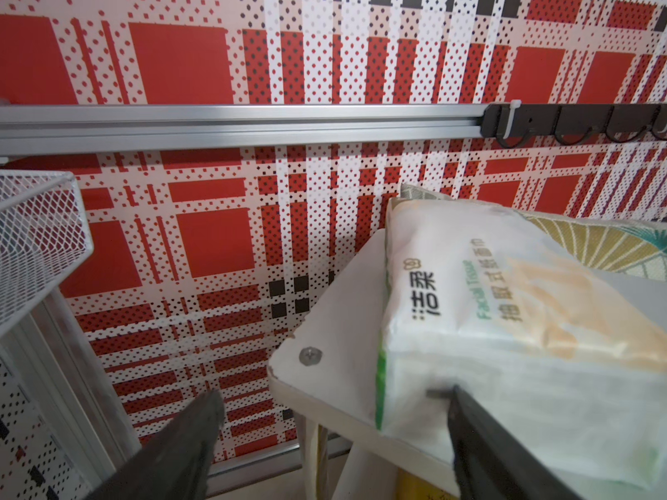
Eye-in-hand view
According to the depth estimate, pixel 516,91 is 12.7 in from the camera.
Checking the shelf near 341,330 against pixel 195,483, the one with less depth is pixel 195,483.
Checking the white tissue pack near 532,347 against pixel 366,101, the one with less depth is the white tissue pack near 532,347.
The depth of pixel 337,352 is 6.0 in.
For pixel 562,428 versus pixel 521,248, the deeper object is pixel 521,248.
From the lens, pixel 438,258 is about 4.6 in away.
